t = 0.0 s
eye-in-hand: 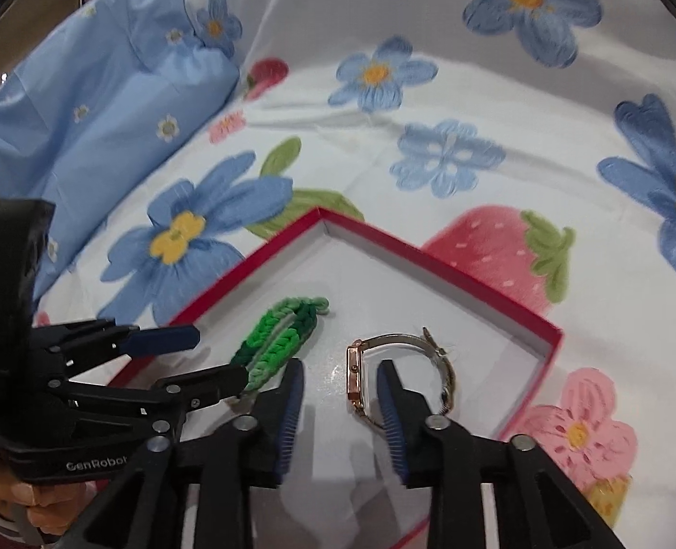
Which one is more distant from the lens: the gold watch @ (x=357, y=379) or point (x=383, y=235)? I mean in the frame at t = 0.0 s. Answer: point (x=383, y=235)
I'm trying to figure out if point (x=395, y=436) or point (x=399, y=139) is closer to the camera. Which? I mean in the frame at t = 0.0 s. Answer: point (x=395, y=436)
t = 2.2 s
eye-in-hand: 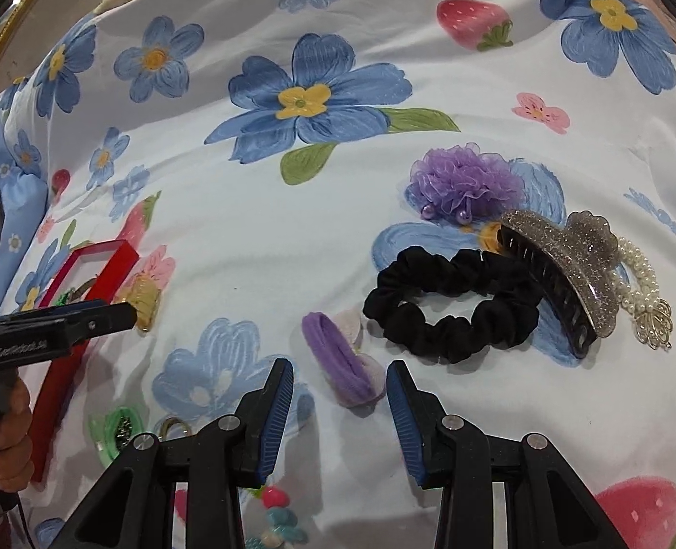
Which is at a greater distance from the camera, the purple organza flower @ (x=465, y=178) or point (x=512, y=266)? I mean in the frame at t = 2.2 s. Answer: purple organza flower @ (x=465, y=178)
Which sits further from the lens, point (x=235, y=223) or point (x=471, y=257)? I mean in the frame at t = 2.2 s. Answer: point (x=235, y=223)
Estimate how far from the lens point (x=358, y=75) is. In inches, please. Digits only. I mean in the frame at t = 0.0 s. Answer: 12.9
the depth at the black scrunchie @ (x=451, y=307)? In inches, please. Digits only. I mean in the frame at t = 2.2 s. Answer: 5.4
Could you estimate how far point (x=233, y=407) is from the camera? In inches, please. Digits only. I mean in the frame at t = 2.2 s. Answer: 5.5
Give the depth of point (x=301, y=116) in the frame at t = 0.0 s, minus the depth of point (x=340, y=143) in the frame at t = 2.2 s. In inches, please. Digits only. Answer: 3.7
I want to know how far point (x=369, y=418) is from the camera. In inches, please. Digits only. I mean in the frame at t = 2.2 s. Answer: 4.8
